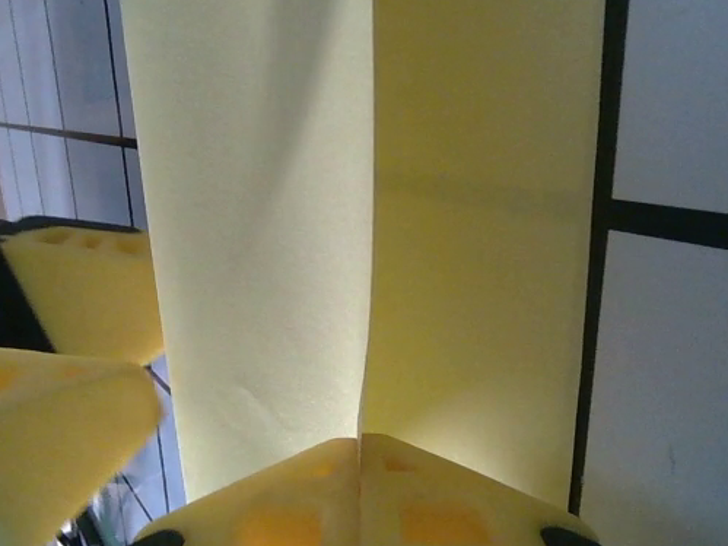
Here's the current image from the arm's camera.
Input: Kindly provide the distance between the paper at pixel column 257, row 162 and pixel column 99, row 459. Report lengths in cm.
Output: 6.7 cm
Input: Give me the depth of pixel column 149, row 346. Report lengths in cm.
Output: 17.2 cm
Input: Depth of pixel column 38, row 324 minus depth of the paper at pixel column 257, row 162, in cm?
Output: 4.4 cm
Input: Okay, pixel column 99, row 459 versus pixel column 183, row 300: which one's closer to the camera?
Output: Pixel column 99, row 459
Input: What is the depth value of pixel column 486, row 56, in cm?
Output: 8.4 cm
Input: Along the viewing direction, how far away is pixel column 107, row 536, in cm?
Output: 43.0 cm
